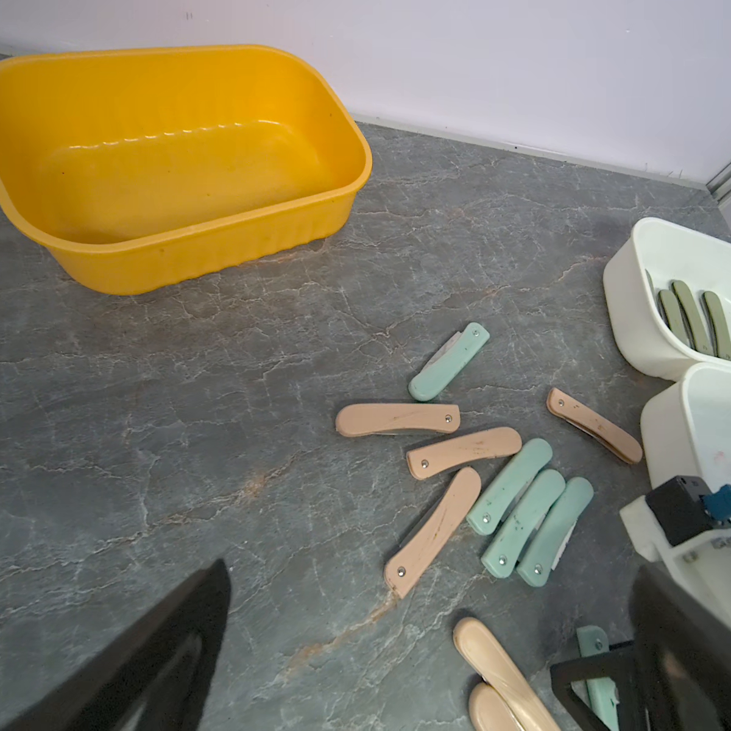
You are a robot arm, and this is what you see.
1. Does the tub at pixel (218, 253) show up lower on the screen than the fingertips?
No
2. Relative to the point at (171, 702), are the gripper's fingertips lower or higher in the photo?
Higher
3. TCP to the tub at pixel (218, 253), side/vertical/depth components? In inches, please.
Left by 5.7 inches, up by 0.7 inches and forward by 9.4 inches
